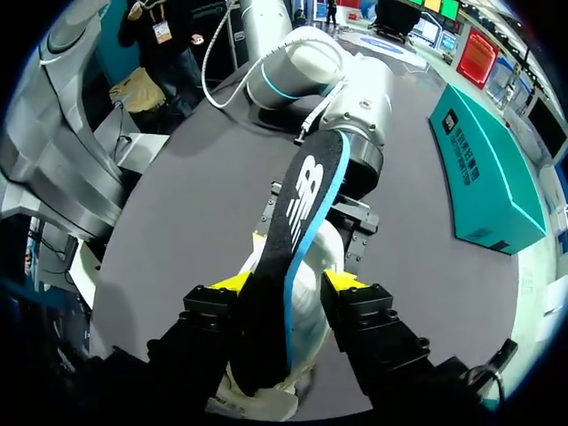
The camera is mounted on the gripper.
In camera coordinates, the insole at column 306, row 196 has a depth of 0.108 metres.
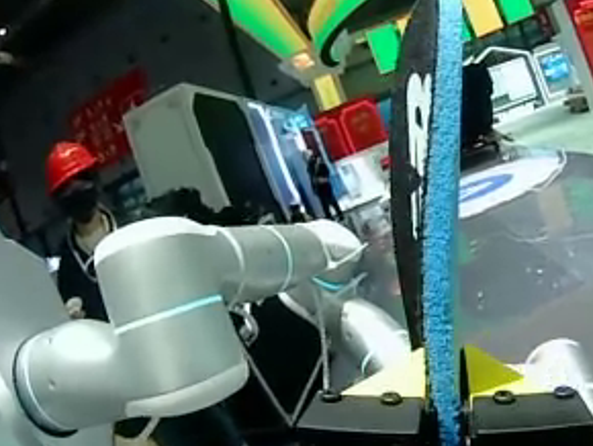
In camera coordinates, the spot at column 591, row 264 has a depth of 2.373 metres.
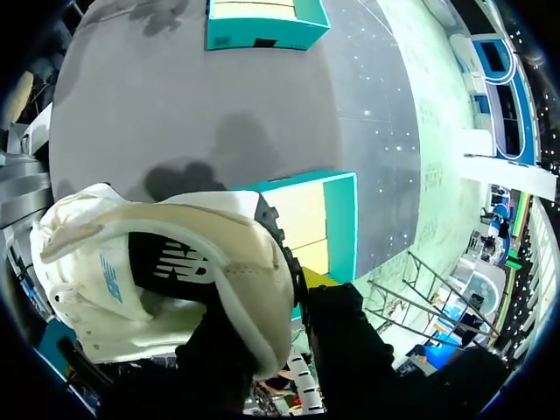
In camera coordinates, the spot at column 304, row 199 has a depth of 0.524 metres.
